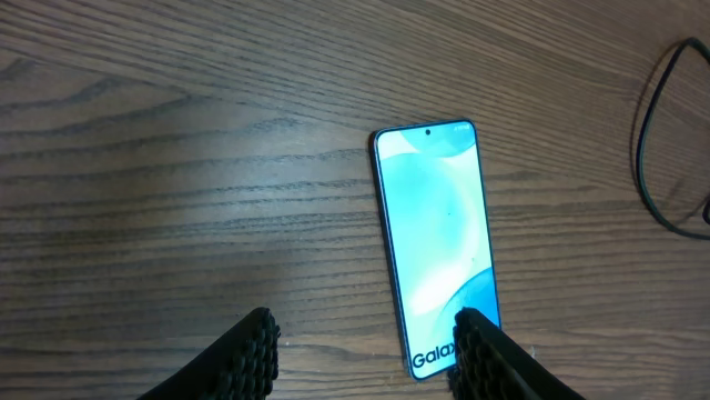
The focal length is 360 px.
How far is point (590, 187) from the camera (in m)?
0.299
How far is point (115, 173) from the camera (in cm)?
16.9
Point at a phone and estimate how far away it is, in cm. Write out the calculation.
Position in the image: (427, 173)
Opposite edges: (420, 125), (454, 363)
Span in the image = √((454 − 420)² + (363 − 125)²) = 240 px
Real span ≈ 15.7 cm
Depth = focal length × real span / span in the image = 360 × 15.7 / 240 = 23.6 cm
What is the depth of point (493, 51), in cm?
25.6
